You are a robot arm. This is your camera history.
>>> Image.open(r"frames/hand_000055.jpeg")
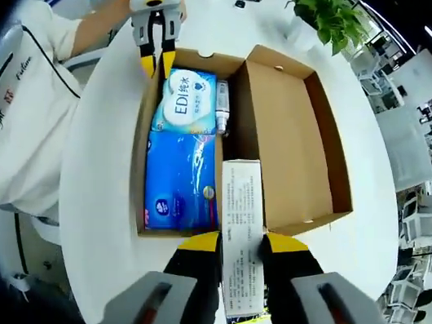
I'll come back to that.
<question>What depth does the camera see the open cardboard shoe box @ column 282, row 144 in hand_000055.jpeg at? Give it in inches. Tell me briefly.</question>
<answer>9.5 inches.</answer>
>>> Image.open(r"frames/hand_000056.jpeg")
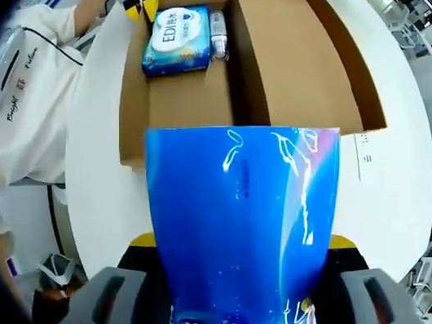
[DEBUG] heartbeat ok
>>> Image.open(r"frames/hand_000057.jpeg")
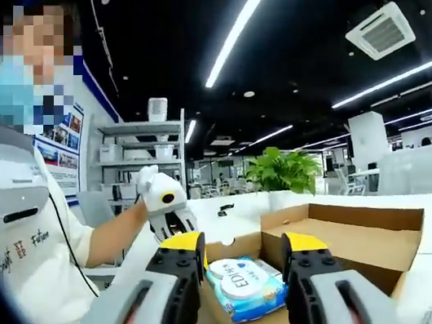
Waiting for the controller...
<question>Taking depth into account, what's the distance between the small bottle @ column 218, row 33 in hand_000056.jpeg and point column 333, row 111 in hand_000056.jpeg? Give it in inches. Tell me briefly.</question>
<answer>Looks like 8.6 inches.</answer>
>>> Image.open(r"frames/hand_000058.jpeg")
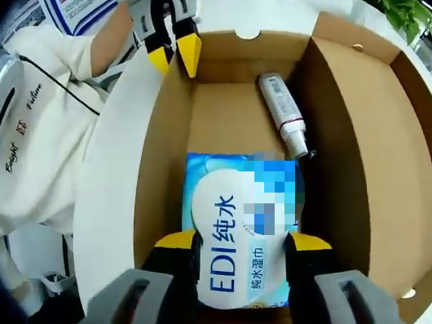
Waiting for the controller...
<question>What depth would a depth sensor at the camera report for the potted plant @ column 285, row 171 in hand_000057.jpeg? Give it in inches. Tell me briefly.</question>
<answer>About 27.8 inches from the camera.</answer>
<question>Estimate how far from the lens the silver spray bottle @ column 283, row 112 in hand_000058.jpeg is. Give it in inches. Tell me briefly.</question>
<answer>About 6.9 inches.</answer>
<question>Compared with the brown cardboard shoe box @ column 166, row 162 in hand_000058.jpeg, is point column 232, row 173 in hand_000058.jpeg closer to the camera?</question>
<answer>yes</answer>
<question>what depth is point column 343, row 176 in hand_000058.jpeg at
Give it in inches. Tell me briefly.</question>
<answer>4.3 inches.</answer>
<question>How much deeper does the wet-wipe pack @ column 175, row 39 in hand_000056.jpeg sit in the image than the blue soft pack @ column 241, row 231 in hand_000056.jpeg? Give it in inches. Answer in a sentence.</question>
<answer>That's about 5.3 inches.</answer>
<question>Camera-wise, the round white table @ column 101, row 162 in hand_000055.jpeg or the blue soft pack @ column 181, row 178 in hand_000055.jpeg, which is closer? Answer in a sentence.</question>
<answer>The blue soft pack is in front.</answer>
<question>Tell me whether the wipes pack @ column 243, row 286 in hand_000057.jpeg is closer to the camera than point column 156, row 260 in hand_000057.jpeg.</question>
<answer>no</answer>
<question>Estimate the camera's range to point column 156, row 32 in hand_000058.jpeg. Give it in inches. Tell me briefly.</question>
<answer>Maybe 5.5 inches.</answer>
